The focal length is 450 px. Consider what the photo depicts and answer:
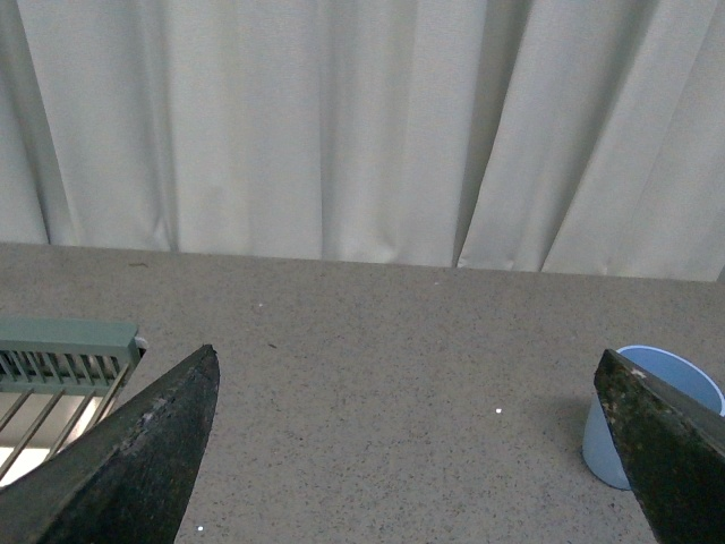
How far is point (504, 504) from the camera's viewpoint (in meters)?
0.37

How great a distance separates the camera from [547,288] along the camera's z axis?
2.087 ft

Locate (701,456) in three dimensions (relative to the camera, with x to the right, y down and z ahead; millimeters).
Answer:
(54, 28, 71)

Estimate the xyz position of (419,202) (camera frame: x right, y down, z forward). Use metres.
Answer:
(0.077, -0.102, 0.603)

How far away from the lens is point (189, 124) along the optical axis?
0.55m

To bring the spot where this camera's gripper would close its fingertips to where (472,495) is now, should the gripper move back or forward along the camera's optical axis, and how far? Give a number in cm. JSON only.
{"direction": "forward", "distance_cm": 27.3}

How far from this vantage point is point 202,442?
91 mm

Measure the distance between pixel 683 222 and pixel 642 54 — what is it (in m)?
0.25

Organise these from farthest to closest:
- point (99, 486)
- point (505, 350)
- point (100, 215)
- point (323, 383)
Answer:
point (100, 215)
point (505, 350)
point (323, 383)
point (99, 486)

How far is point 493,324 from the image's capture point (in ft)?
1.85

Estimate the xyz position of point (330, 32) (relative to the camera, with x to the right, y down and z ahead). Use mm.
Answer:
(-36, -275, 500)

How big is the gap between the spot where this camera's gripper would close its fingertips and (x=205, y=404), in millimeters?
42

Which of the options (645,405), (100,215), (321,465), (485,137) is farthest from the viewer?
(100,215)

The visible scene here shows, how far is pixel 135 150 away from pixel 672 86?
2.147ft

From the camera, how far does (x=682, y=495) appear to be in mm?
76

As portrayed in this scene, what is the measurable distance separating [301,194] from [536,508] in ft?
1.44

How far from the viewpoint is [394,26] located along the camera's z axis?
0.49 metres

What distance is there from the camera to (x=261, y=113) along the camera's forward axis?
542mm

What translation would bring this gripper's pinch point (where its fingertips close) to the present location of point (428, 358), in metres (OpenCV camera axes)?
(0.066, 0.068, 0.404)

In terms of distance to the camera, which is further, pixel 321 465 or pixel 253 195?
pixel 253 195

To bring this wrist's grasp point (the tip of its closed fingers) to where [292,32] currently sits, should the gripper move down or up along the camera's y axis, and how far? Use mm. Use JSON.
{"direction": "up", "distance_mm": 292}

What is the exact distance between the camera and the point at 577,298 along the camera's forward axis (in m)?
0.62

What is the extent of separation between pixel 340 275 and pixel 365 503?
0.33 meters

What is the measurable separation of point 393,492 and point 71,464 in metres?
0.35

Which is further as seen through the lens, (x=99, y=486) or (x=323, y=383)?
(x=323, y=383)

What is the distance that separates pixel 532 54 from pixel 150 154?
1.597ft
